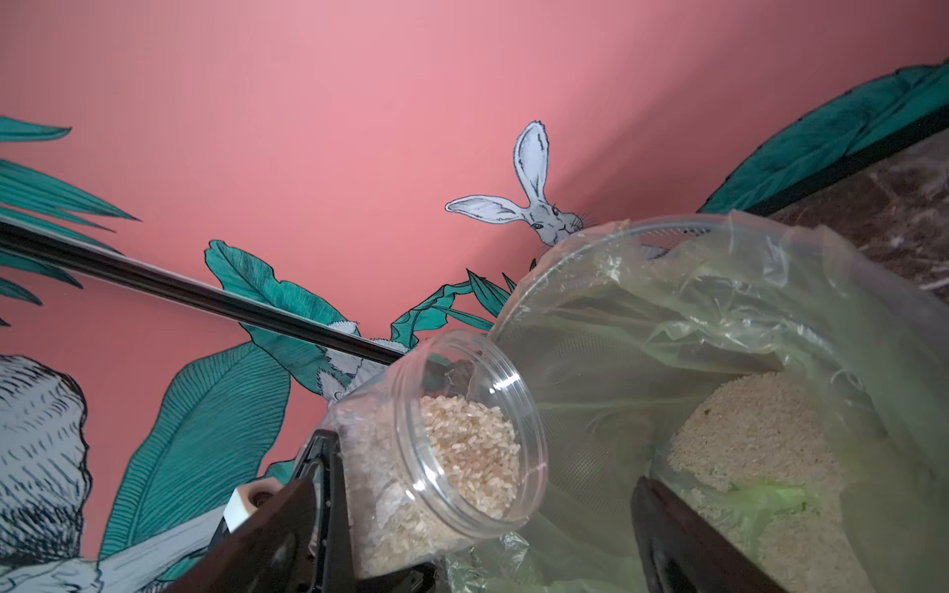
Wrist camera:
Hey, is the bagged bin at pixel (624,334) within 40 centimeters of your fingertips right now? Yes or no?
yes
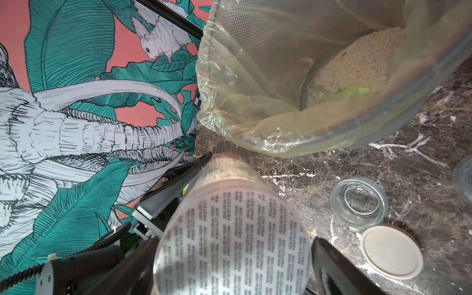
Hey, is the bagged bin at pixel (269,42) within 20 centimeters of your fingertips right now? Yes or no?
no
